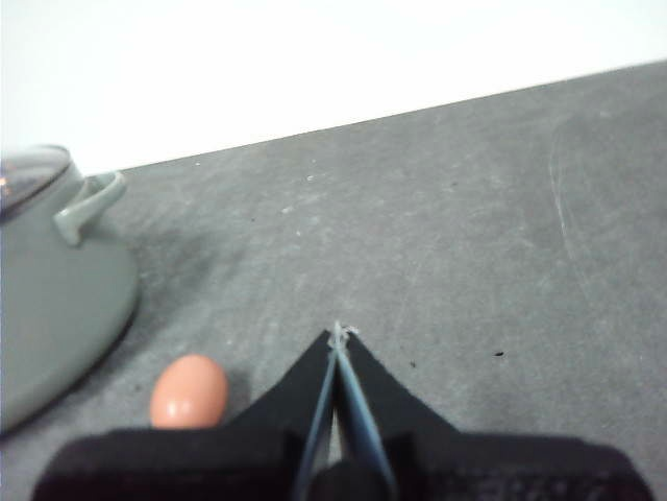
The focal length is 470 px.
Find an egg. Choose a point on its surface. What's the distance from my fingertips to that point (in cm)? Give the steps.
Where the fingertips would meet: pixel (341, 339), depth ≈ 13.4 cm
Egg: pixel (189, 399), depth ≈ 26.8 cm
Forward = object depth − fingertip depth = 26.8 − 13.4 = 13.4 cm
Right of the fingertips ≈ -8.7 cm
Down from the fingertips ≈ 5.9 cm
Distance = √(forward² + right² + down²) = √(13.4² + (-8.7)² + 5.9²) = 17.0 cm
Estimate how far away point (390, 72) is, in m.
0.69
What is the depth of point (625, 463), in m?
0.06
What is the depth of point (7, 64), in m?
0.73
